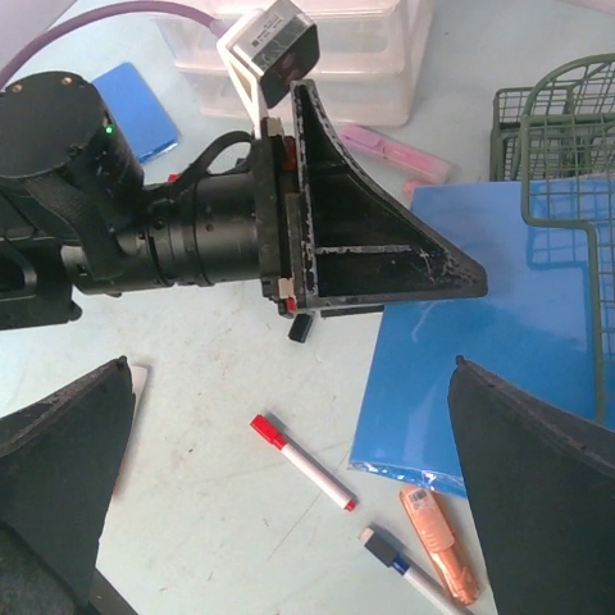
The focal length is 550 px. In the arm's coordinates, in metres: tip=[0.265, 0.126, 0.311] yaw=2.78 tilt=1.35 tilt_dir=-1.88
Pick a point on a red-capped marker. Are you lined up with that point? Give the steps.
Red-capped marker: pixel (345, 500)
Spot straight below the gripper: (349, 454)
Gap right in the picture: about -0.028 m
Gap up in the picture: about 0.000 m
Picture right, in the arm's axes = (cos(yaw), sin(yaw)) = (cos(2.78), sin(2.78)) = (-0.935, 0.354)
Picture up, in the arm's axes = (-sin(yaw), cos(yaw)) = (-0.354, -0.935)
Move = gap right * picture right + gap up * picture up = -0.028 * (-0.935, 0.354) + 0.000 * (-0.354, -0.935) = (0.026, -0.010) m
Target = tip + move = (0.265, 0.126) + (0.026, -0.010) = (0.291, 0.116) m
Length of the move = sqrt(0.026^2 + (-0.010)^2) = 0.028 m
Lined up (within 0.02 m)? 0.028 >= 0.02, so no
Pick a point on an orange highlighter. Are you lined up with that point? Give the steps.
Orange highlighter: pixel (424, 511)
Spot straight below the gripper: (349, 454)
Gap right in the picture: about 0.030 m
Gap up in the picture: about -0.010 m
Picture right, in the arm's axes = (cos(yaw), sin(yaw)) = (cos(2.78), sin(2.78)) = (-0.935, 0.354)
Picture up, in the arm's axes = (-sin(yaw), cos(yaw)) = (-0.354, -0.935)
Move = gap right * picture right + gap up * picture up = 0.030 * (-0.935, 0.354) + (-0.010) * (-0.354, -0.935) = (-0.025, 0.020) m
Target = tip + move = (0.265, 0.126) + (-0.025, 0.020) = (0.240, 0.146) m
Length of the move = sqrt((-0.025)^2 + 0.020^2) = 0.032 m
Lined up (within 0.02 m)? 0.032 >= 0.02, so no
